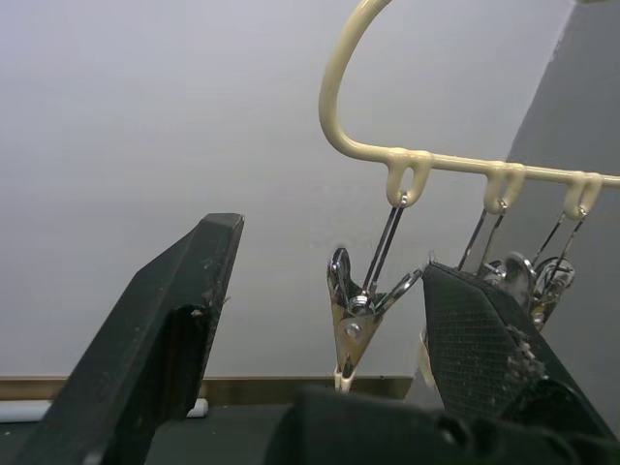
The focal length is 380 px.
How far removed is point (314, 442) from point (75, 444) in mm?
32

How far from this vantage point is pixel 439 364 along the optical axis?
9.0 cm

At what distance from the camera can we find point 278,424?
0.179ft

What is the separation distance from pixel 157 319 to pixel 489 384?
6.1cm

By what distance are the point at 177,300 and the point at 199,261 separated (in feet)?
0.034

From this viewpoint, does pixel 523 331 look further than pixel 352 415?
Yes

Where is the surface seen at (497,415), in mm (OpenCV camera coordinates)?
(34, 33, 68)

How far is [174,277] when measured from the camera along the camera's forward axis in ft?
0.225

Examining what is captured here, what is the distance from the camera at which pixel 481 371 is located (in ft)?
0.241

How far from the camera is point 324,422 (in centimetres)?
4.9

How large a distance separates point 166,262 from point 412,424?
2.02 inches

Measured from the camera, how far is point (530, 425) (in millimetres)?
63

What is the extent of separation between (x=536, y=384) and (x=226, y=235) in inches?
2.50

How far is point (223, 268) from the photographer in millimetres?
74

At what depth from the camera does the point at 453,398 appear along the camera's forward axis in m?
0.080

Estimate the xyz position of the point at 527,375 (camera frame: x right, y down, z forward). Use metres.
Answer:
(0.037, 0.024, 0.064)

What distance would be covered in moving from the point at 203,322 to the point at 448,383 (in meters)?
0.056

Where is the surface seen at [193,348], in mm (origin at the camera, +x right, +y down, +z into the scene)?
(-21, 21, 67)

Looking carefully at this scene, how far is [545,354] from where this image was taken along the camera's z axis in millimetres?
66

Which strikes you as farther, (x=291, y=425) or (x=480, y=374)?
(x=480, y=374)

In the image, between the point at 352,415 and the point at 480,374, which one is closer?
the point at 352,415
